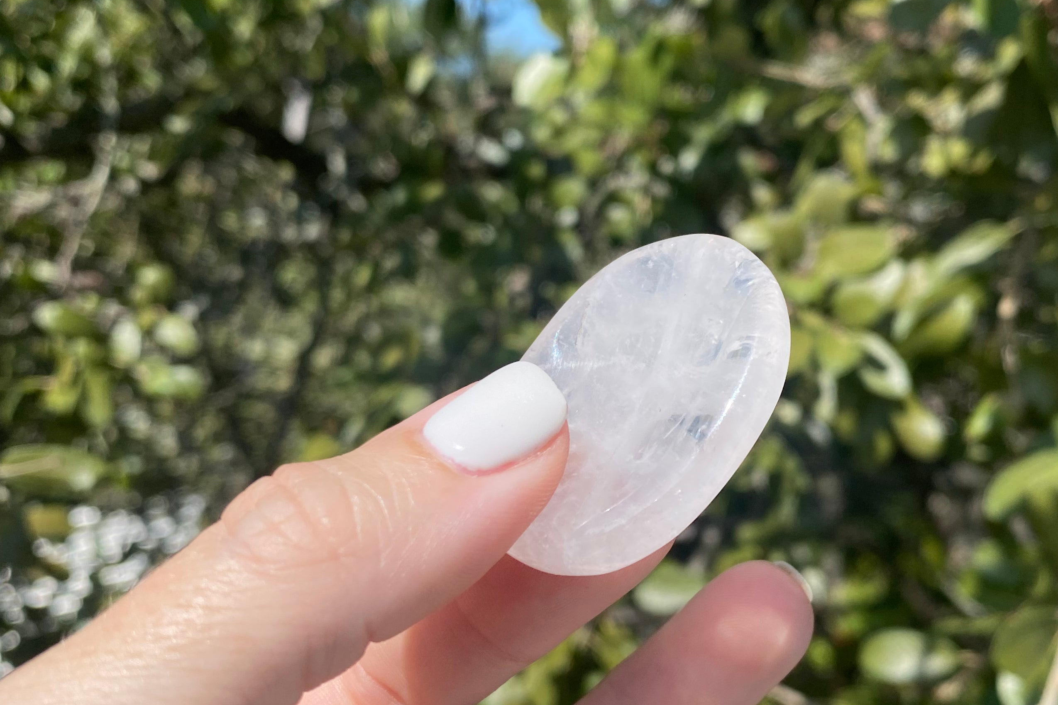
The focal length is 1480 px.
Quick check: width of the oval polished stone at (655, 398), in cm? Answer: Approximately 2.8 cm.
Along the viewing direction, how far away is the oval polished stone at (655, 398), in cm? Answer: Approximately 17.2 cm.
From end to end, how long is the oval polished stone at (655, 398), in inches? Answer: Approximately 1.7 in.
